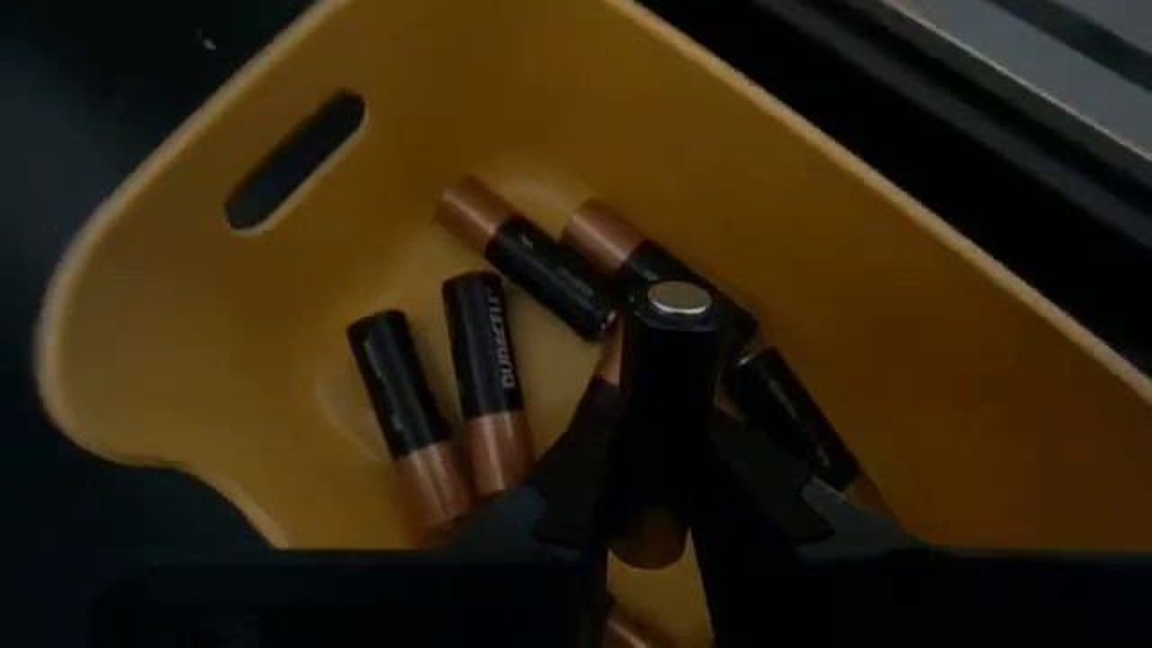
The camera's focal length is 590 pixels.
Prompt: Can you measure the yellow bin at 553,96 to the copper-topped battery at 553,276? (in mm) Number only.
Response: 38

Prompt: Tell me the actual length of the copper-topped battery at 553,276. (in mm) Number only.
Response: 48

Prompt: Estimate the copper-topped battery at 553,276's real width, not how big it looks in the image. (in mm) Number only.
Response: 13

